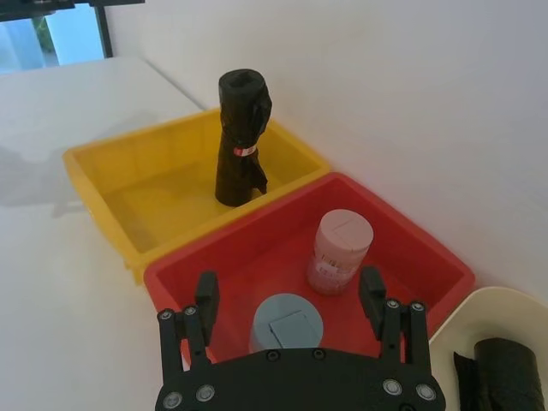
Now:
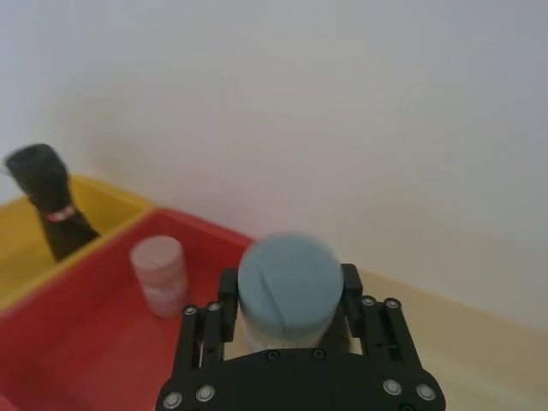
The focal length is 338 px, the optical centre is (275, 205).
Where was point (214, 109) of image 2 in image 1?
[481, 88]
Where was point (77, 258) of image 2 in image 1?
[257, 204]
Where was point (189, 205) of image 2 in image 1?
[374, 180]
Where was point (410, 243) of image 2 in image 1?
out of view
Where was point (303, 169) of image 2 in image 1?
out of view
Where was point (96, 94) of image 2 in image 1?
[315, 26]
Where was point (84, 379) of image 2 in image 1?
[240, 330]
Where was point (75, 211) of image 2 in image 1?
[255, 149]
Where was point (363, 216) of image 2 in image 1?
out of view
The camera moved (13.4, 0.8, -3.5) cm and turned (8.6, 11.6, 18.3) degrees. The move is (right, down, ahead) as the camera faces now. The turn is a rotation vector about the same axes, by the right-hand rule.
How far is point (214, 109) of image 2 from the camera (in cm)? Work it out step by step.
In image 1: (481, 88)
Lens distortion: small
Corrected for the turn = (481, 88) rotated by (-8.6, -11.6, -18.3) degrees = (358, 108)
Disparity in x = 358 - 214 = 144 px
Pixels from centre = 358 - 275 = 83 px
Depth = (focal length * move right - pixels from centre * move ahead) / disparity = (338 * 13.4 - 83 * (-3.5)) / 144 = (4529.2 - (-290.5)) / 144 = 4819.7 / 144 = 33.5 cm
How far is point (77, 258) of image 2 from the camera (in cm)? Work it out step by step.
In image 1: (257, 204)
Lens distortion: small
Corrected for the turn = (257, 204) rotated by (-8.6, -11.6, -18.3) degrees = (196, 272)
Disparity in x = 196 - 77 = 119 px
Pixels from centre = 196 - 275 = -79 px
Depth = (focal length * move right - pixels from centre * move ahead) / disparity = (338 * 13.4 - (-79) * (-3.5)) / 119 = (4529.2 - 276.5) / 119 = 4252.7 / 119 = 35.7 cm
